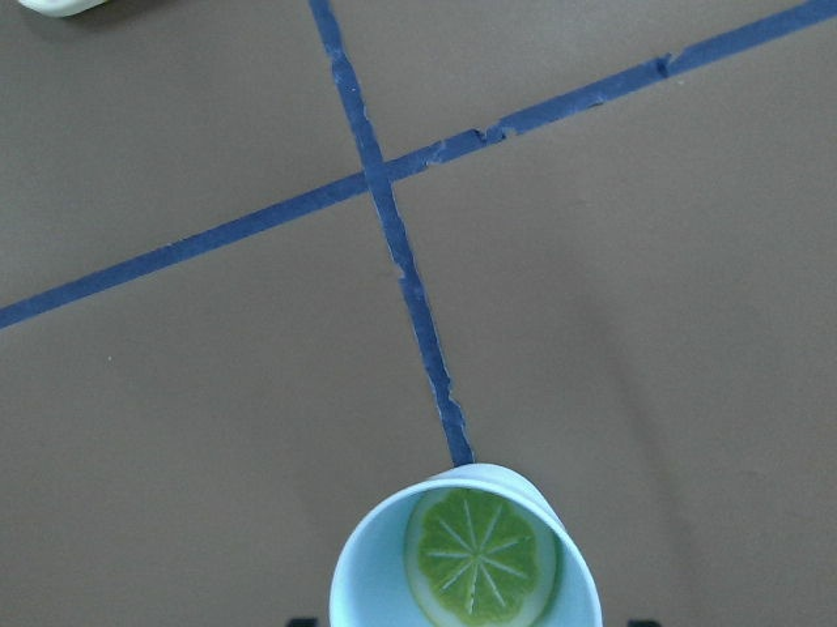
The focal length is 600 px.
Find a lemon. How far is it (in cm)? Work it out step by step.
Location: (480, 555)
Endpoints: (406, 557), (560, 557)
Apparent size = 560 − 406 = 154 px
True size ≈ 6.1 cm
Distance = focal length × true size ÷ apparent size = 600 × 6.1 ÷ 154 = 23.8 cm
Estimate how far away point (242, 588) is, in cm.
27.1
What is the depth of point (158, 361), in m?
0.285
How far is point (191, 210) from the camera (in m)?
0.286
